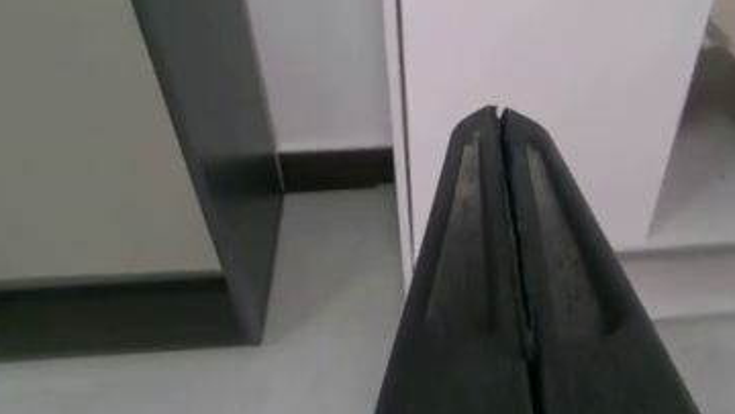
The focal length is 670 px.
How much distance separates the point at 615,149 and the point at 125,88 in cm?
41.2

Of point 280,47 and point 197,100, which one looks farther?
point 280,47

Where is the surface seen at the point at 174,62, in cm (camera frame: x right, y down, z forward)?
(-14.9, -11.4, 54.1)

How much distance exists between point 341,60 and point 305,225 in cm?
22.8

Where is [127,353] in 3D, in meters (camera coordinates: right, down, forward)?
(-0.269, 0.165, 0.817)

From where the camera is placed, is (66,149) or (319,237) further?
(319,237)

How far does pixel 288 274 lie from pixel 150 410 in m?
0.215

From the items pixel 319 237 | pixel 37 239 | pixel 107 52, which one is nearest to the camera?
pixel 107 52

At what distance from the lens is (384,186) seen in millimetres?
953

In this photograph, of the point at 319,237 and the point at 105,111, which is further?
the point at 319,237

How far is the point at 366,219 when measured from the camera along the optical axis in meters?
0.911

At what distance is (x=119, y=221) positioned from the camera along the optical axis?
2.138 feet

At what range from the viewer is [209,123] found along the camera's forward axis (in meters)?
0.631

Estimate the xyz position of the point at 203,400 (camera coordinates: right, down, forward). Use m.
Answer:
(-0.176, 0.210, 0.779)

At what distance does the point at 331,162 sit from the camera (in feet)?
3.060

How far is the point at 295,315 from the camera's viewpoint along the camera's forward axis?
2.760ft

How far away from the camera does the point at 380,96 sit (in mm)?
860

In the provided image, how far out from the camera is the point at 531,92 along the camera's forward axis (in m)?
0.535

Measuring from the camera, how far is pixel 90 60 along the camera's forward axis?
523 mm

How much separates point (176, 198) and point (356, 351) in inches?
11.48

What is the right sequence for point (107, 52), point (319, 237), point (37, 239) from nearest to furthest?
point (107, 52) < point (37, 239) < point (319, 237)

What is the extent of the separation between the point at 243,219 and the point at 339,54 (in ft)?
0.759

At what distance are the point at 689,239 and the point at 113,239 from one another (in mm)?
574
